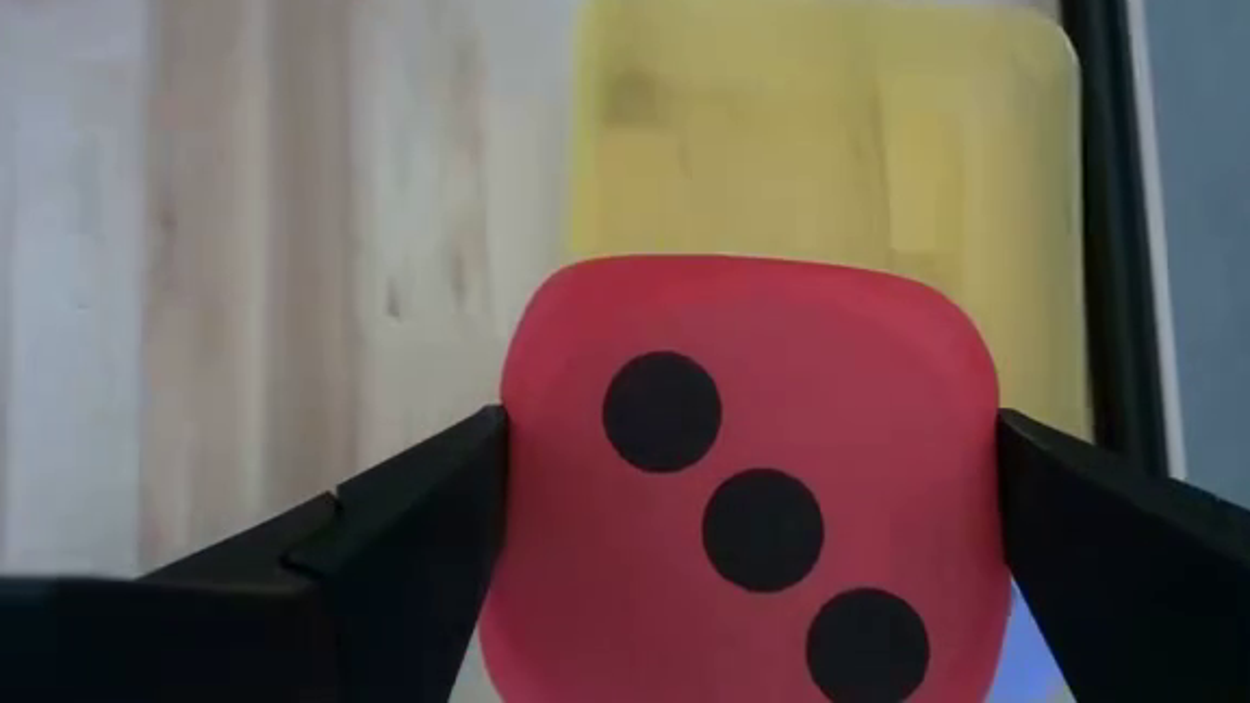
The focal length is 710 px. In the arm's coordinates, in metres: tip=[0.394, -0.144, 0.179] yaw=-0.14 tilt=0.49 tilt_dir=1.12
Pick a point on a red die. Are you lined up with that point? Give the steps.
Red die: at (751, 558)
Spot straight below the gripper: (753, 434)
Gap right in the picture ≈ -0.003 m
Gap up in the picture ≈ -0.017 m
Picture right, in the arm's axes = (cos(yaw), sin(yaw)) = (cos(-0.14), sin(-0.14)) = (0.990, -0.140)
Picture up, in the arm's axes = (-sin(yaw), cos(yaw)) = (0.140, 0.990)
Move = gap right × picture right + gap up × picture up = -0.003 × (0.990, -0.140) + (-0.017) × (0.140, 0.990) = (-0.005, -0.016) m
Target = tip + move = (0.394, -0.144) + (-0.005, -0.016) = (0.389, -0.160) m
Length of the move = √((-0.005)² + (-0.016)²) = 0.017 m
Lined up (within 0.02 m)? 0.017 < 0.02, so yes
